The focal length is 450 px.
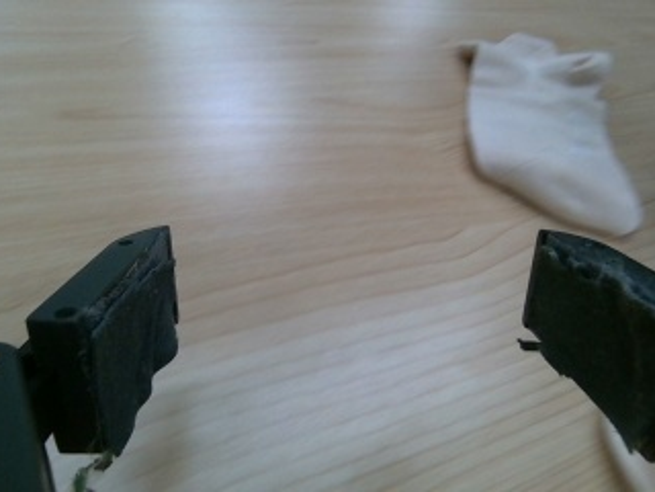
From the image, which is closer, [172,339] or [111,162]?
[172,339]

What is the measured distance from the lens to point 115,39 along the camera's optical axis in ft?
0.736

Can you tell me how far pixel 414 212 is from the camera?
190mm

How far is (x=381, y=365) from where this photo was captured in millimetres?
142

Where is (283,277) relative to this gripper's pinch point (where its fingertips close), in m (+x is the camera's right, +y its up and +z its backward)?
(-0.020, -0.004, -0.041)

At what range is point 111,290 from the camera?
71 mm

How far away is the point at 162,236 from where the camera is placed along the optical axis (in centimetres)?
9.4

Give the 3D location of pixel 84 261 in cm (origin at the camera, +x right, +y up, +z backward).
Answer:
(-8.0, -0.5, -14.2)

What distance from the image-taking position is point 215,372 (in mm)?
129

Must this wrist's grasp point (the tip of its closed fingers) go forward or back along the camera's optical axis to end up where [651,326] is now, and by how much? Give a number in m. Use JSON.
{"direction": "back", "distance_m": 0.044}

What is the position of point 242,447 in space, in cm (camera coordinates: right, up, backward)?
(-2.3, -5.4, -11.8)

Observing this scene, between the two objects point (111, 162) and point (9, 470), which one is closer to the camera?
point (9, 470)

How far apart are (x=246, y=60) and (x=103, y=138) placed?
0.310ft

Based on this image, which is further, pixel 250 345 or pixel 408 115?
pixel 408 115

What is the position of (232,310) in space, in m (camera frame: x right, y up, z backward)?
(-0.031, -0.021, -0.142)

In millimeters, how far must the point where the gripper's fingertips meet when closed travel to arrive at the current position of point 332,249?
55

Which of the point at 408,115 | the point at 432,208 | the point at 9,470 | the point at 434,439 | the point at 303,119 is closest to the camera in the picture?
the point at 9,470

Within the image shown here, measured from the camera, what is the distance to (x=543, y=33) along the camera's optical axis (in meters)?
0.350

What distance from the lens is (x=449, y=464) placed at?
12.7 centimetres

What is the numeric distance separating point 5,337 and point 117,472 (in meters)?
0.052

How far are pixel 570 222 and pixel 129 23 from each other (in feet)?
0.811

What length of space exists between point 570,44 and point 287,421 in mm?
361

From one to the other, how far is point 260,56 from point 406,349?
18.0 centimetres

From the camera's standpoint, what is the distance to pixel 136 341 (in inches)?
3.06

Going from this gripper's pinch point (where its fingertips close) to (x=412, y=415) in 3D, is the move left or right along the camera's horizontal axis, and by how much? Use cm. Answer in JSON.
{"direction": "right", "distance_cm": 2.1}

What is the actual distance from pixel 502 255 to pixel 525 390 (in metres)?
0.058

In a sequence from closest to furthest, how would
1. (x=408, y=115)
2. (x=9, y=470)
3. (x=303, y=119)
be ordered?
(x=9, y=470)
(x=303, y=119)
(x=408, y=115)
